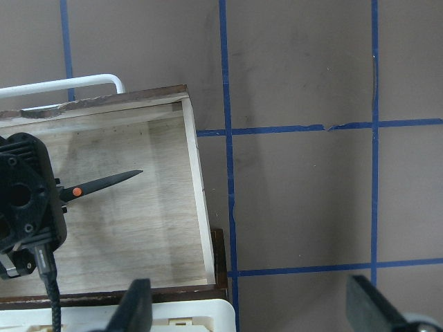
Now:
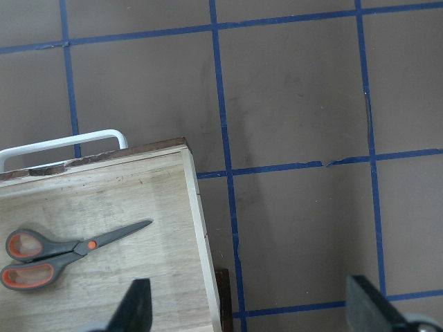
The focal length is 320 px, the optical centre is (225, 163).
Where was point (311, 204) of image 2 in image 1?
[309, 168]
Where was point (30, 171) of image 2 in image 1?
[21, 112]
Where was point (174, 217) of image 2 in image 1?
[171, 171]
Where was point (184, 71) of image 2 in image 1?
[186, 21]
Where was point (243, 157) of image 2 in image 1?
[244, 116]
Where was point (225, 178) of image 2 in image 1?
[224, 137]
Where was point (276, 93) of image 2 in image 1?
[282, 51]
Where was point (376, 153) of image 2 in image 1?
[380, 119]
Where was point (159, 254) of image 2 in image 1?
[154, 207]
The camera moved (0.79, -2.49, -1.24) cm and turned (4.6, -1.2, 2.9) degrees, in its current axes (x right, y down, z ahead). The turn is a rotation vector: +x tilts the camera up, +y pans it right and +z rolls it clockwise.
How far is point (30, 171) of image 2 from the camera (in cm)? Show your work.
In image 1: (21, 112)
Lens distortion: small
Without the rotation = (21, 112) rotated by (-4.6, 1.2, -2.9) degrees = (30, 149)
Parallax in y = 149 - 171 = -22 px
Pixels from centre = 149 - 163 = -14 px
Depth = (focal length × move down - pixels from centre × move ahead) / parallax = (320 × (-2.49) - (-14) × (-1.24)) / (-22) = (-796.8 - 17.36) / (-22) = -814.16 / (-22) = 37.0 cm
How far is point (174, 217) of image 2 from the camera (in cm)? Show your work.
In image 1: (171, 171)
Lens distortion: small
Without the rotation = (171, 171) rotated by (-4.6, 1.2, -2.9) degrees = (179, 199)
Parallax in y = 199 - 217 = -18 px
Pixels from centre = 199 - 163 = 36 px
Depth = (focal length × move down - pixels from centre × move ahead) / parallax = (320 × (-2.49) - 36 × (-1.24)) / (-18) = (-796.8 - (-44.64)) / (-18) = -752.16 / (-18) = 41.8 cm
